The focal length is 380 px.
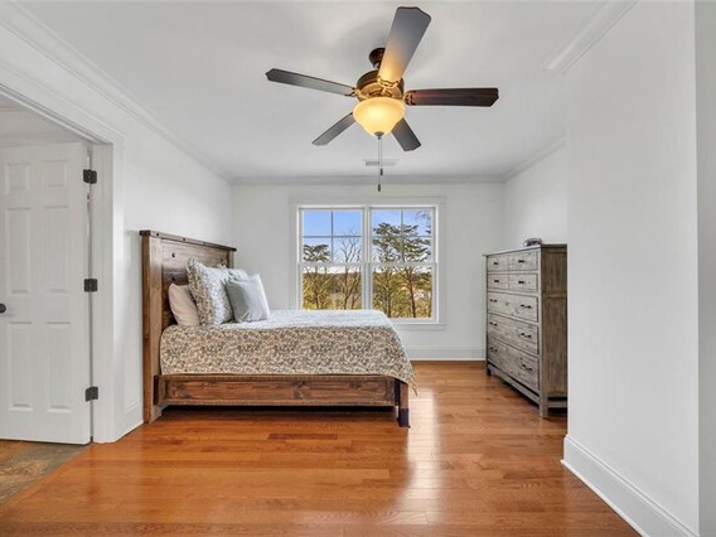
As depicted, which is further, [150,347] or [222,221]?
[222,221]

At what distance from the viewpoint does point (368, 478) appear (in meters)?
2.09

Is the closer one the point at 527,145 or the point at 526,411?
the point at 526,411

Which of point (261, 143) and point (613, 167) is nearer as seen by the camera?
point (613, 167)

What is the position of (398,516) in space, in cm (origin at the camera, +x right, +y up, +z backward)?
(19, -115, -177)

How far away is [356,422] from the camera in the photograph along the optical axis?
2885mm

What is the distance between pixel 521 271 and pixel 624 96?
194 centimetres

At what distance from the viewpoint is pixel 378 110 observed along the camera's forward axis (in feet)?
6.27

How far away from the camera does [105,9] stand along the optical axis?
69.5 inches

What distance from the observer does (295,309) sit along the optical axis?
493 centimetres

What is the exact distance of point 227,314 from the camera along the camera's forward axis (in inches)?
130

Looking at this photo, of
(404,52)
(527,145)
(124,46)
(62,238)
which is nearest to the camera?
(404,52)

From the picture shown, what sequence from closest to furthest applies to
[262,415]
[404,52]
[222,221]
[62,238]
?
[404,52] → [62,238] → [262,415] → [222,221]

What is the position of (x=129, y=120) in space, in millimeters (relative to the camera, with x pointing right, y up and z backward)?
(-1656, 1073, -2761)

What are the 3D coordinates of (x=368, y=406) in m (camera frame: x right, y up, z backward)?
(0.09, -1.14, -3.13)

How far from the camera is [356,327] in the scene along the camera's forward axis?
3006 millimetres

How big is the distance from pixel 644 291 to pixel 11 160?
3.75 meters

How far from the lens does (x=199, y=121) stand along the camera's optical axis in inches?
120

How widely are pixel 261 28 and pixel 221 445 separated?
2.48 metres

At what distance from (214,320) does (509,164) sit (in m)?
3.50

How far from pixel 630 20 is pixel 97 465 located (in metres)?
3.59

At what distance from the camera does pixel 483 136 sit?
3437mm

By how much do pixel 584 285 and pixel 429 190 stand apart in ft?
10.1
